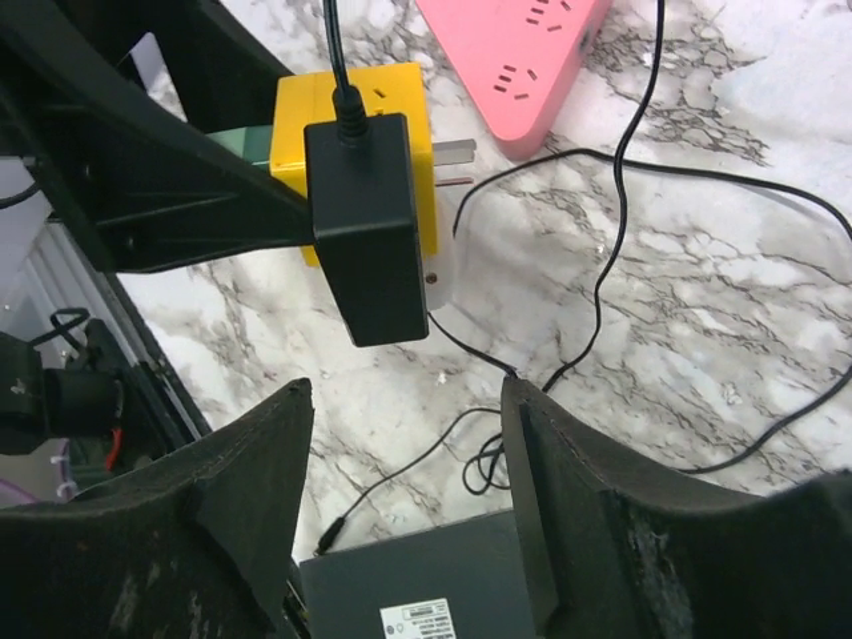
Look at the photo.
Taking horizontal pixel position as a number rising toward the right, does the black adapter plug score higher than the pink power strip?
no
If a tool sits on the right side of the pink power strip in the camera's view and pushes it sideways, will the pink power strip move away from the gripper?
no
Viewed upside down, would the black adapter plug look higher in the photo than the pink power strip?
yes
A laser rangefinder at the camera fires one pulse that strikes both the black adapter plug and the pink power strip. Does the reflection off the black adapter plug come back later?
no
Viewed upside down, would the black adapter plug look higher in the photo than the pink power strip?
yes
